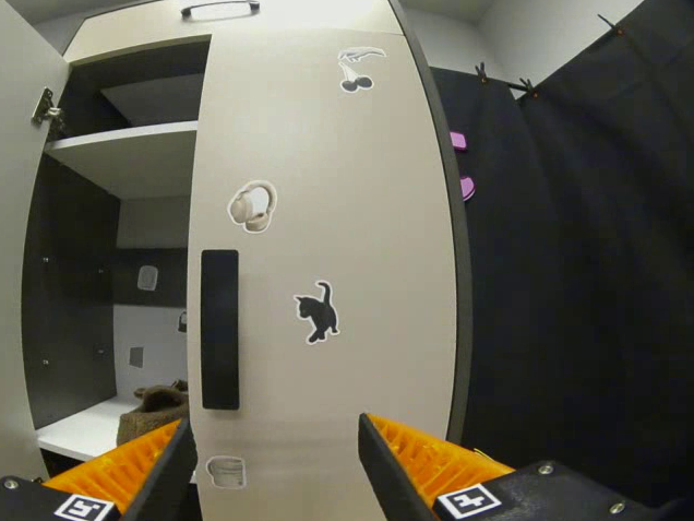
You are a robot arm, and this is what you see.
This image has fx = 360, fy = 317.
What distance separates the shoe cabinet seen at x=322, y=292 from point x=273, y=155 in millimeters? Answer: Roughly 156 mm.
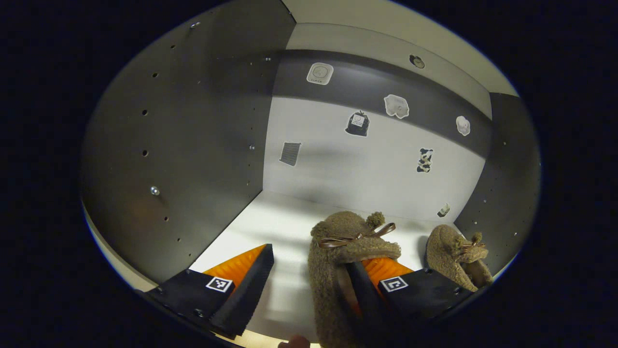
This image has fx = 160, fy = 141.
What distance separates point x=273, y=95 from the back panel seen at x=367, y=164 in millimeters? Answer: Roughly 232 mm.
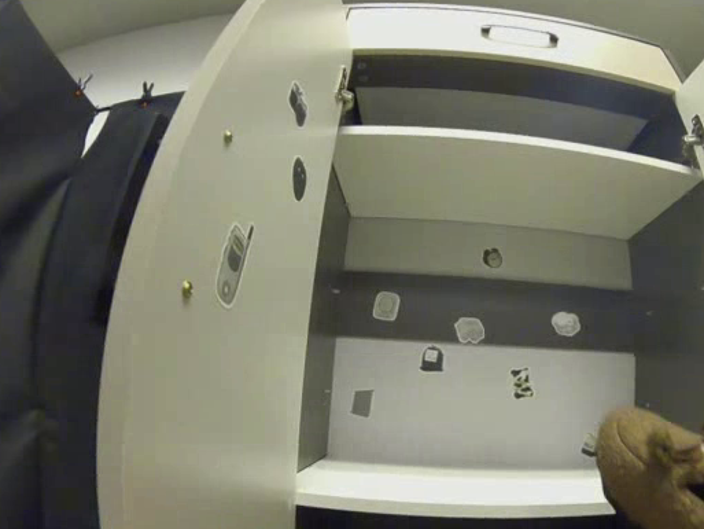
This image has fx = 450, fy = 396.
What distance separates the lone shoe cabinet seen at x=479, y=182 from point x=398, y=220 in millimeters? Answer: Roughly 203 mm.
